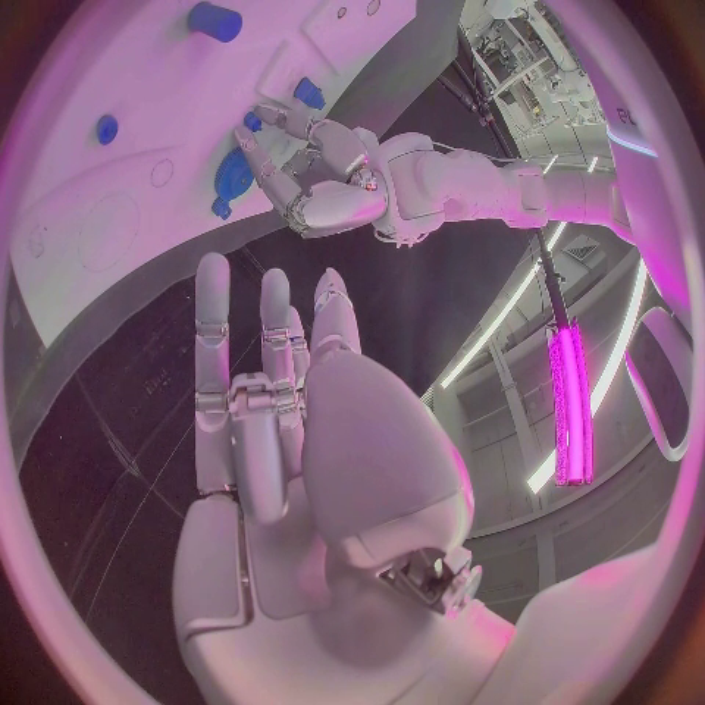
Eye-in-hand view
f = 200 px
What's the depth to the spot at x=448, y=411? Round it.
The camera is separated from the spot at x=448, y=411 by 85 inches.
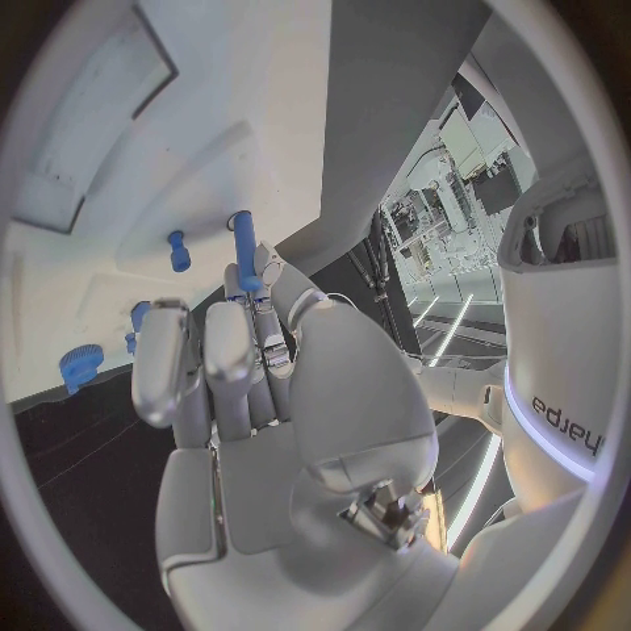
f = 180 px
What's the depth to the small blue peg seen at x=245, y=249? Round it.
The camera is separated from the small blue peg seen at x=245, y=249 by 5 inches.
